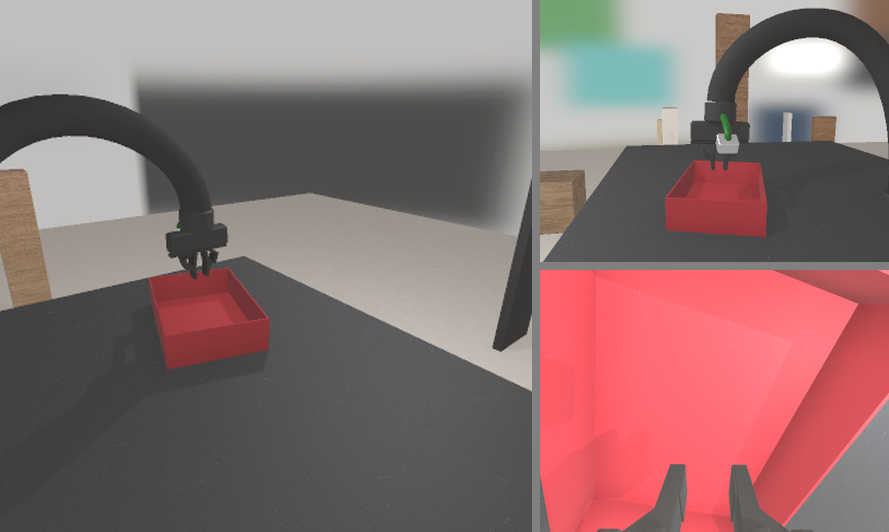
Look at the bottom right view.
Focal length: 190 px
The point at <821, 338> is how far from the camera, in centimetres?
About 15.6 cm
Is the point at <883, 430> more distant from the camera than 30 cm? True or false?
False
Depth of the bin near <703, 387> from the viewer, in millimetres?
About 173 mm
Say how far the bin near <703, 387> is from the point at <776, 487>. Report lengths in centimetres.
About 12.5 cm
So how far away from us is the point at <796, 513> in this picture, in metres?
About 0.276 m
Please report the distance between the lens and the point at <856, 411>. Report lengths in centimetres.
About 12.5 cm
